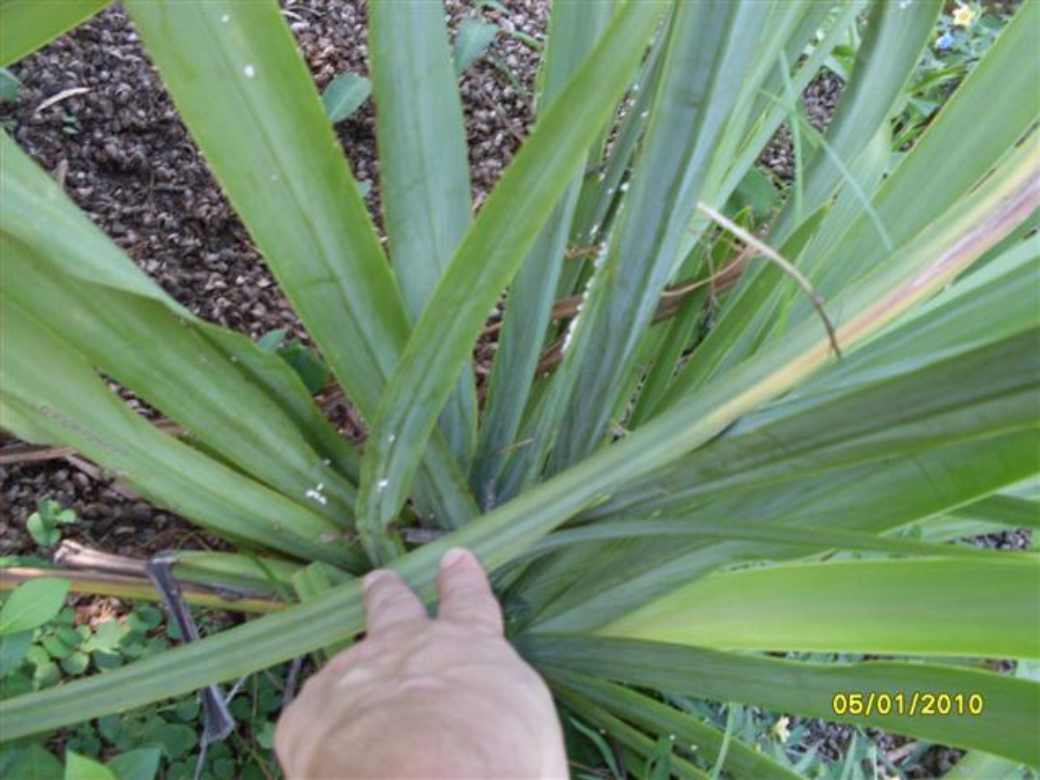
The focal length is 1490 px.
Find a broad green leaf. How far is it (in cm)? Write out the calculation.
Pixel: (860, 424)
Edge pixels: (597, 512), (1039, 366)
Apparent size = sqrt((1039 - 597)**2 + (512 - 366)**2) = 465 px
True size ~ 17.0 cm
Depth = focal length * true size / apparent size = 1490 * 17.0 / 465 = 54.5 cm
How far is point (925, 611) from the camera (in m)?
0.676
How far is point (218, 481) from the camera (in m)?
0.687
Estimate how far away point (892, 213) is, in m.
0.756
